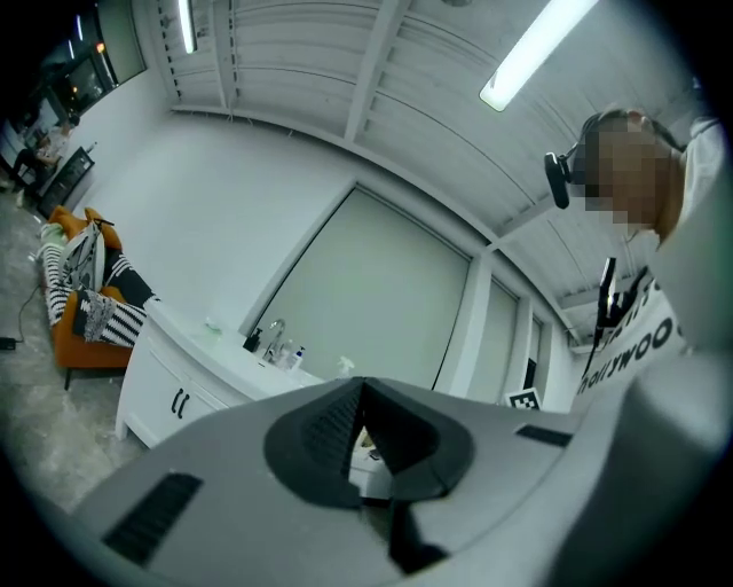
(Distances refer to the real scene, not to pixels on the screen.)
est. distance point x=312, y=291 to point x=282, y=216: 0.64 meters
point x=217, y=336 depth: 0.76 meters
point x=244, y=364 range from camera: 0.67 meters
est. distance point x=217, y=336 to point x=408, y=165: 2.13 meters
